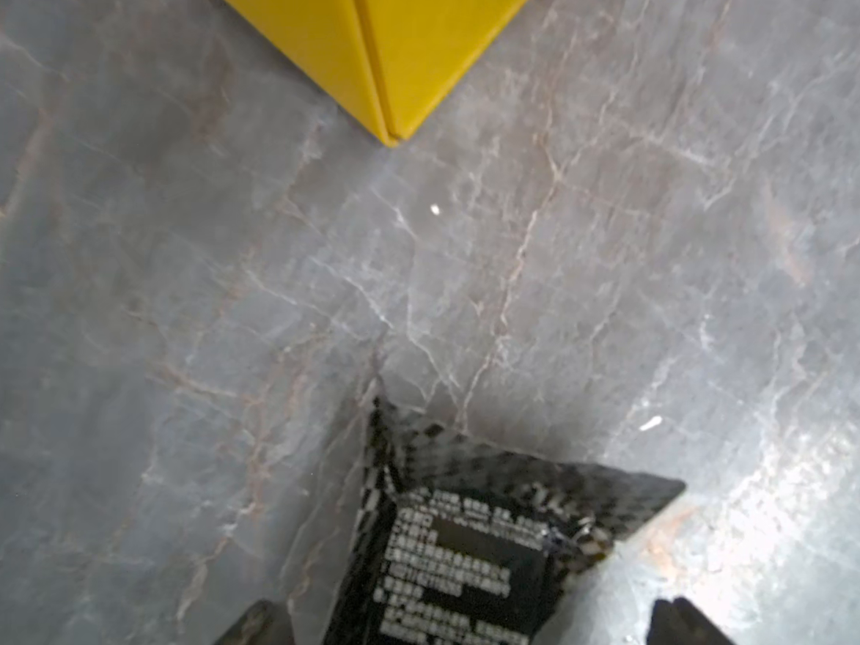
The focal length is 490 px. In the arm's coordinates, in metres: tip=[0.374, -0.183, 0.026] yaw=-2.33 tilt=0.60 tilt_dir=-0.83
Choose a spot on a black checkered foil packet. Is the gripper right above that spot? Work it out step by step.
Black checkered foil packet: pixel (480, 525)
Where the gripper would land: (467, 613)
Gap right in the image ~ 0.003 m
Gap up in the image ~ 0.015 m
Image right, in the arm's axes = (cos(yaw), sin(yaw)) = (cos(-2.33), sin(-2.33)) = (-0.688, -0.725)
Image up, in the arm's axes = (-sin(yaw), cos(yaw)) = (0.725, -0.688)
Move = gap right * image right + gap up * image up = 0.003 * (-0.688, -0.725) + 0.015 * (0.725, -0.688) = (0.009, -0.012) m
Goal = tip + move = (0.374, -0.183) + (0.009, -0.012) = (0.383, -0.195) m
Distance to move = sqrt(0.009**2 + (-0.012)**2) = 0.015 m
Lined up (within 0.02 m)? 0.015 < 0.02, so yes
